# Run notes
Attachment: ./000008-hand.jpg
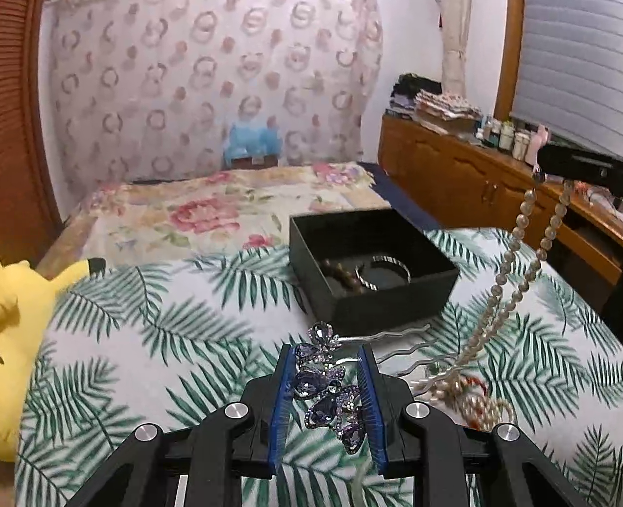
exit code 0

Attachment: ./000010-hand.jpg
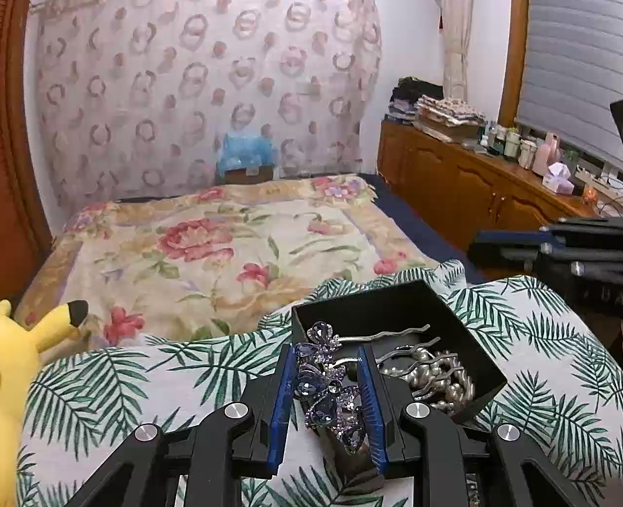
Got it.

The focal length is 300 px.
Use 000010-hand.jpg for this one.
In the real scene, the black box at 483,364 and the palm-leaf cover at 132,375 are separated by 0.30 m, point to point.
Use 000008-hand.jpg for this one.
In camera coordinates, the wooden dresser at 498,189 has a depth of 1.25 m.
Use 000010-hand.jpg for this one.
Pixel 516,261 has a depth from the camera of 0.13 m.
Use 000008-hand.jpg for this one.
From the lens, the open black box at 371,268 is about 0.34 m away.
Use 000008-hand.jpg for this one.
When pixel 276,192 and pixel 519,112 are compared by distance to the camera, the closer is pixel 276,192.
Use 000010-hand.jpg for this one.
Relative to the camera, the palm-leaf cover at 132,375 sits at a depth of 0.22 m.
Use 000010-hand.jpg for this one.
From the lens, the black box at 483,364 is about 0.20 m away.
